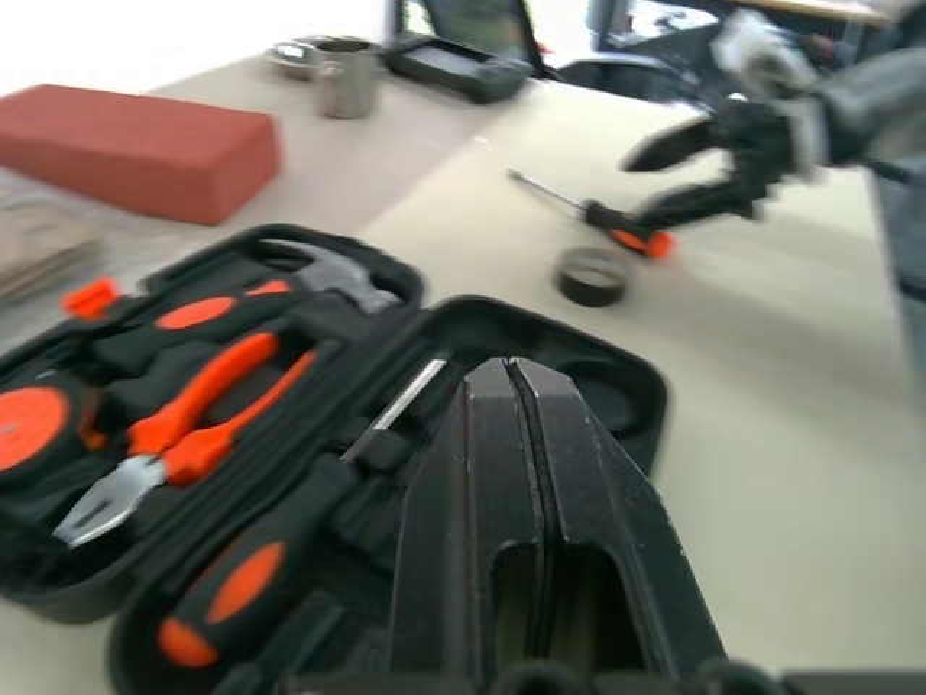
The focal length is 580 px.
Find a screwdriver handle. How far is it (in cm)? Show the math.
Position in the image: (236, 601)
Endpoints: (236, 539), (297, 597)
Size in the image = sqrt((297 - 236)^2 + (597 - 539)^2) = 84 px
Physical size: about 3.1 cm
Depth = focal length * physical size / size in the image = 580 * 3.1 / 84 = 21.4 cm
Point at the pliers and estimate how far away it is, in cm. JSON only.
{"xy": [171, 452], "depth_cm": 23.6}
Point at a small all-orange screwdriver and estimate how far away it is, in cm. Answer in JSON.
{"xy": [654, 245], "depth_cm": 43.0}
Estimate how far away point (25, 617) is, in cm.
20.9
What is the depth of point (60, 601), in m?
0.194
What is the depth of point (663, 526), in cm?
6.3
